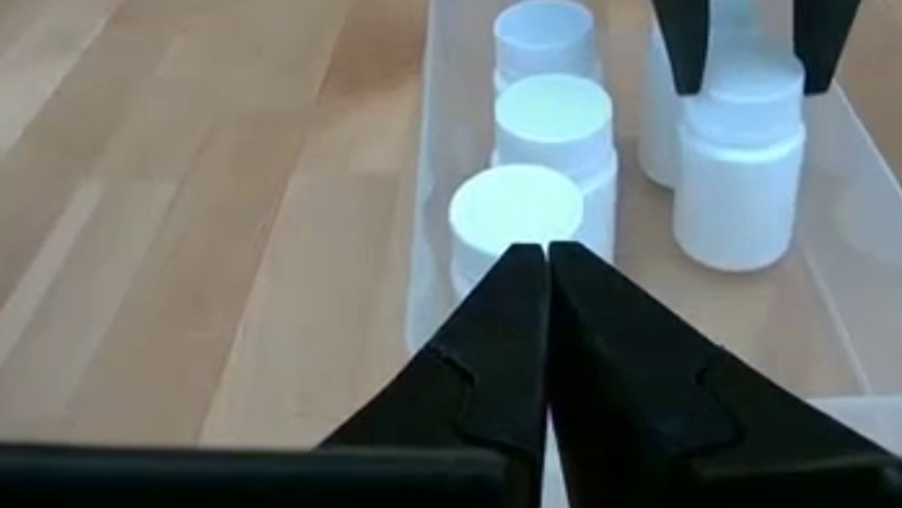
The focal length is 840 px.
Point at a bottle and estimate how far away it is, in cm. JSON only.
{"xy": [740, 120], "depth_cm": 26.1}
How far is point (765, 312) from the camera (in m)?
0.281
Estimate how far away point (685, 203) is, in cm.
29.2
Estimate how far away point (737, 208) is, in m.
0.276
